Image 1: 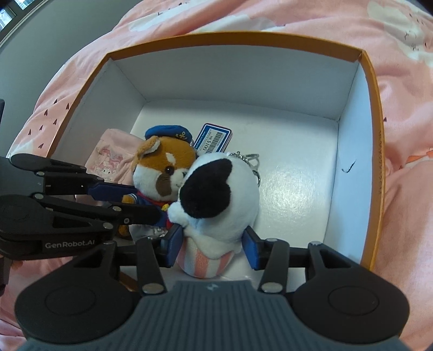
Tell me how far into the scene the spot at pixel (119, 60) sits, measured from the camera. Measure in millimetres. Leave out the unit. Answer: 214
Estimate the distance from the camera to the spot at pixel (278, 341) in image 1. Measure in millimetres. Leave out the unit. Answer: 36
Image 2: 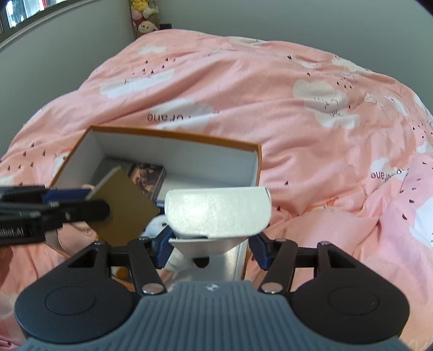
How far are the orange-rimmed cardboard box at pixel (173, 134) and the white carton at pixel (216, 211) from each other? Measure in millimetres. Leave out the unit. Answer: 229
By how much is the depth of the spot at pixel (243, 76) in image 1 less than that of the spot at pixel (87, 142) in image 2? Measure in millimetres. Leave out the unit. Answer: 121
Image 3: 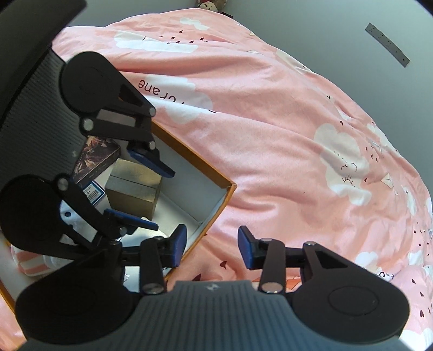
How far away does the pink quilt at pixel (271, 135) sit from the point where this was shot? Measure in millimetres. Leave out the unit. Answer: 304
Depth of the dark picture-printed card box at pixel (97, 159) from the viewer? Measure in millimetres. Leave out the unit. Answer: 253
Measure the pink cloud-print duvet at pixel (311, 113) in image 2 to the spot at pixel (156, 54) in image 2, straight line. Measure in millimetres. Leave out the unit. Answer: 608
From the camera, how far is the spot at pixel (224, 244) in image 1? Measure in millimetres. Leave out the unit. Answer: 128
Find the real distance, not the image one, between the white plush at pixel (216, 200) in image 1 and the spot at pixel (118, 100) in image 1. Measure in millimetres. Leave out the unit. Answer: 232
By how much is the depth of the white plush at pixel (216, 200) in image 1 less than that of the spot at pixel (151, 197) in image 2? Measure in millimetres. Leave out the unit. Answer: 225
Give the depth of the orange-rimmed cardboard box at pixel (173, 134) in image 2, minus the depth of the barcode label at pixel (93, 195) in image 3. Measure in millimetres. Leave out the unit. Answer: 52
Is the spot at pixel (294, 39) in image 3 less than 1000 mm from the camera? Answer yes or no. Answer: no
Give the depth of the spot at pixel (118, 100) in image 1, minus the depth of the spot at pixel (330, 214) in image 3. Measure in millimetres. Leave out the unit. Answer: -74
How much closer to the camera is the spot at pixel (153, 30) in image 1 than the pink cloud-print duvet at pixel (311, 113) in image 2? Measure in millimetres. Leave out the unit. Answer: 124
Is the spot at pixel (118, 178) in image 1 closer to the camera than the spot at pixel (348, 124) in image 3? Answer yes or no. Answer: yes
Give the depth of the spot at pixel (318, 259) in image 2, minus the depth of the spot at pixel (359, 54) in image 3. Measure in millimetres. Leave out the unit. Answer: -975
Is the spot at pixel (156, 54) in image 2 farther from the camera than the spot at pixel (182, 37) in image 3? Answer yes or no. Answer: yes
